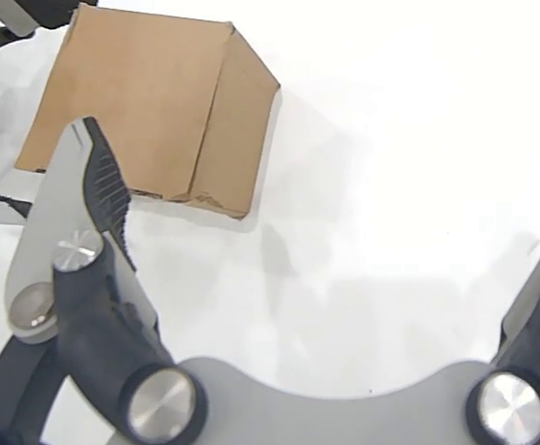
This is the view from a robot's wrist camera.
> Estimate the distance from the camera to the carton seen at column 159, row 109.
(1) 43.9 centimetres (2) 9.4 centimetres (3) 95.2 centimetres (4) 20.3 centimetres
(4)
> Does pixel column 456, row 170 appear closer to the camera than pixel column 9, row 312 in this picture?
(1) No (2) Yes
(1)
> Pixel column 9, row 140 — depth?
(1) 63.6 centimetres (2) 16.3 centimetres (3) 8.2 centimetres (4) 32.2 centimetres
(4)
